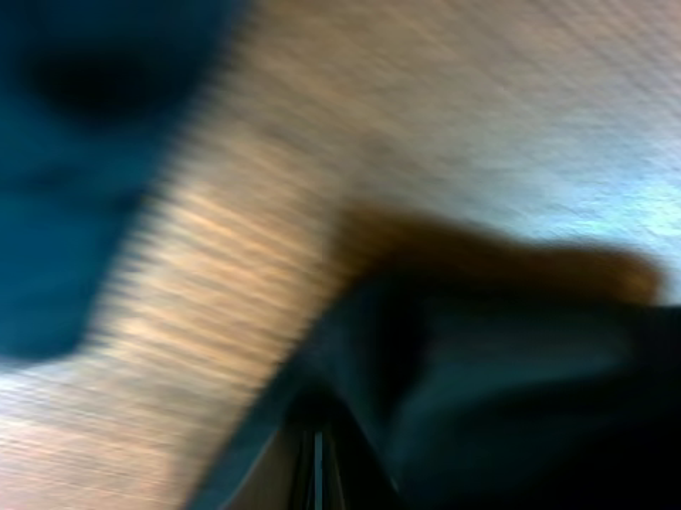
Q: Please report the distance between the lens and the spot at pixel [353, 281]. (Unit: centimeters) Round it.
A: 9 cm.
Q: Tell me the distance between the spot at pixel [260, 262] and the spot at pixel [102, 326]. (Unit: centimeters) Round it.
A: 3 cm.
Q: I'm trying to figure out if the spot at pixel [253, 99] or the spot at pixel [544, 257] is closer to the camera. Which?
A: The spot at pixel [253, 99].
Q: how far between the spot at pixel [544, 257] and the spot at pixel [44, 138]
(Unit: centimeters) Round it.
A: 9 cm.
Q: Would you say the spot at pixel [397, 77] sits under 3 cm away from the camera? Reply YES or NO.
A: NO.
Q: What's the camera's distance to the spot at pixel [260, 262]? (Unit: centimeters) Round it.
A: 8 cm.
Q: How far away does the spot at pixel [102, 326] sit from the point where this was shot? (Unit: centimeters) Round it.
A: 8 cm.
